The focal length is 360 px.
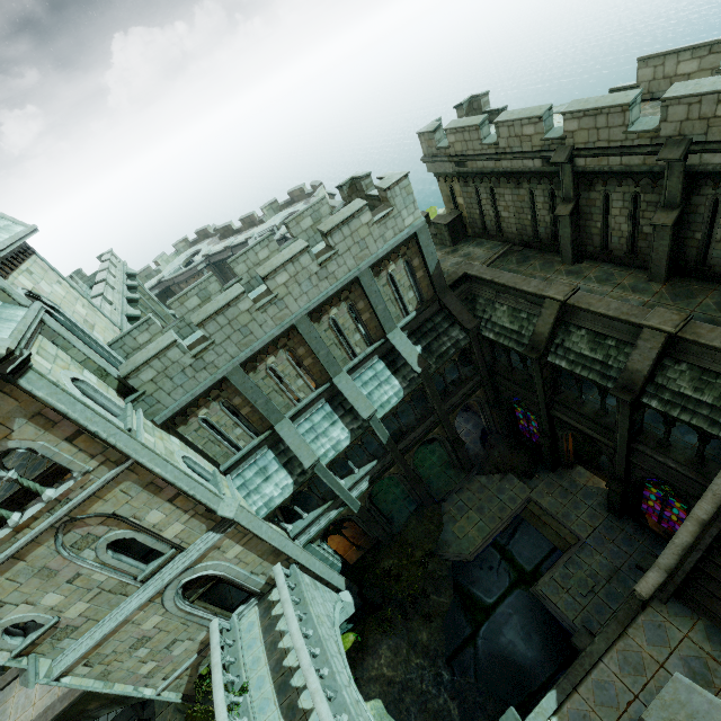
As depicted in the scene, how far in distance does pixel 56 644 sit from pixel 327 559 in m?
11.0

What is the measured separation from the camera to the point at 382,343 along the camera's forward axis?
54.8ft

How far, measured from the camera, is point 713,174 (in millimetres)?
10391

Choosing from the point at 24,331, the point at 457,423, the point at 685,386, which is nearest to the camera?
the point at 24,331

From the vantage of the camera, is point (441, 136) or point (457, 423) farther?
point (457, 423)

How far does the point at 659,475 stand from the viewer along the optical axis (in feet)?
43.9

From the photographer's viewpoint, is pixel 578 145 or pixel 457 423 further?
pixel 457 423

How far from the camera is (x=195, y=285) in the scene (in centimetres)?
1483

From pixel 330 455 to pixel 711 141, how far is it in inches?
638

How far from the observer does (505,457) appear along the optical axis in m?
21.7

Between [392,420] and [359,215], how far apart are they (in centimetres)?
1135

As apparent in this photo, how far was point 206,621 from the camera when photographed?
1445cm

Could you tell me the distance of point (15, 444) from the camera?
8.91 metres

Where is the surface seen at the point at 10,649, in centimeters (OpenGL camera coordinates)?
(-1068, -882, -1101)

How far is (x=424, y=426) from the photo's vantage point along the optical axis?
18.8m

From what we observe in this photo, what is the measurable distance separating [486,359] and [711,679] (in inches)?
501

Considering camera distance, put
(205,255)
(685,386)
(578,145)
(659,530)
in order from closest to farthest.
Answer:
1. (685,386)
2. (578,145)
3. (659,530)
4. (205,255)

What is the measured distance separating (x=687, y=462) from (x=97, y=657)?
849 inches

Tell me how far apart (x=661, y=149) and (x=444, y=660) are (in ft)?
71.1

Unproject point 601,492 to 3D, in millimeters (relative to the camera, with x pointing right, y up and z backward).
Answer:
(12353, -6799, -18516)

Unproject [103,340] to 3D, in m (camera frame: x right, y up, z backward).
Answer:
(-10.11, 0.77, -14.16)

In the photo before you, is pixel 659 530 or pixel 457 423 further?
pixel 457 423

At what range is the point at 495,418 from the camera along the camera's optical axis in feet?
71.3
